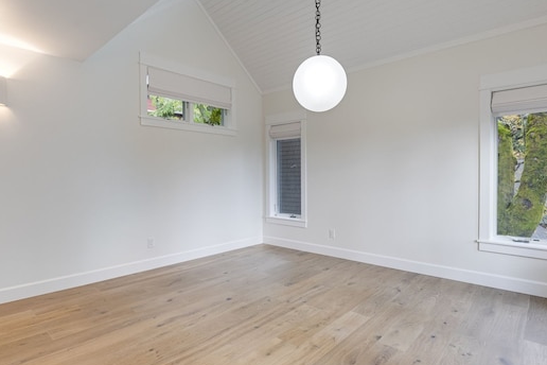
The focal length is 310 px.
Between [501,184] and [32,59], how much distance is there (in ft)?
16.1

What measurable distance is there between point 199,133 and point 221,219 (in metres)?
1.31

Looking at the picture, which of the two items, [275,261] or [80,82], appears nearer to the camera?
[80,82]

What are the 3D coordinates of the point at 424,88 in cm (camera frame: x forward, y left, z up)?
(369, -176, 110)

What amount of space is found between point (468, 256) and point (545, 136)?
1399 millimetres

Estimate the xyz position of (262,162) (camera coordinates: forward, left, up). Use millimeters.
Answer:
(5348, 198, 335)

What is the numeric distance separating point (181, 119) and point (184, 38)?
1074mm

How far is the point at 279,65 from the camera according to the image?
4.68 meters

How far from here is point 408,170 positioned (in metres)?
3.82

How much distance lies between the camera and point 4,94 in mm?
2745

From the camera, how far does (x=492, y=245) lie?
10.7ft

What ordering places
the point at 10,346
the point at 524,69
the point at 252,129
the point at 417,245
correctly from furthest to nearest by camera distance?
the point at 252,129 → the point at 417,245 → the point at 524,69 → the point at 10,346

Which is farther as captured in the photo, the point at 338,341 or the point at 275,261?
the point at 275,261

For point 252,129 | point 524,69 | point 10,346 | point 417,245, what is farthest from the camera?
point 252,129

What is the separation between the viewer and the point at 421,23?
11.2 ft

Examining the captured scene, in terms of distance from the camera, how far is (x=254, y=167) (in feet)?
17.1

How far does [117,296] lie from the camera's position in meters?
2.99

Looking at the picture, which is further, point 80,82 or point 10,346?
point 80,82

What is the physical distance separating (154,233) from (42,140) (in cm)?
158

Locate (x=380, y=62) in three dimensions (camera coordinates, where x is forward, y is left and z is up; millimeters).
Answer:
(4029, -1360, 1541)

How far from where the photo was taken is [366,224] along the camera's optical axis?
13.8 ft

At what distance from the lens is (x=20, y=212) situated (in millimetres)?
2903

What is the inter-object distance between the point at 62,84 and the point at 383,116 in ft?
12.1
